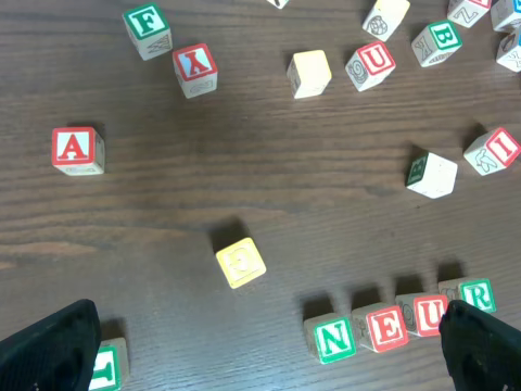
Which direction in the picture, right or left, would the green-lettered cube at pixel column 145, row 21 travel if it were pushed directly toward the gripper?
right
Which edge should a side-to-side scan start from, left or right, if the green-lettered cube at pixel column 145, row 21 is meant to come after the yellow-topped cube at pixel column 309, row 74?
right
